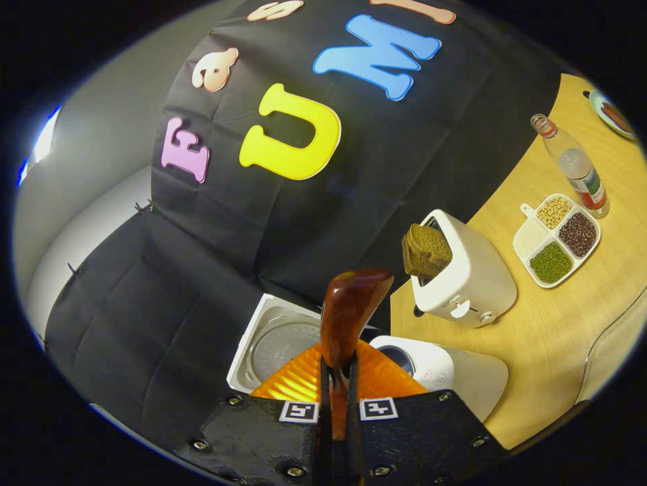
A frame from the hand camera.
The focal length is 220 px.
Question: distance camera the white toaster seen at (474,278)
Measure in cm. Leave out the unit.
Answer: 26.1

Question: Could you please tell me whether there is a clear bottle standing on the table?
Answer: Yes, there is.

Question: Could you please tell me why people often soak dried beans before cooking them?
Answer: Soaking softens dried beans so that they cook faster and more evenly.

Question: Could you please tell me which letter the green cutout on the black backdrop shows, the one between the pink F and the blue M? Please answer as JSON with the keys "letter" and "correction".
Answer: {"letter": "U", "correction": "The cutout is yellow, not green."}

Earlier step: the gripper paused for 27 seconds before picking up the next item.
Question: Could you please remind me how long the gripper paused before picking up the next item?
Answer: The gripper paused for 27 seconds.

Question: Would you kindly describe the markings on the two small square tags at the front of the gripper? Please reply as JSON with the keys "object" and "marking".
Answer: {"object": "small square tags", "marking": "black-and-white blocky patterns"}

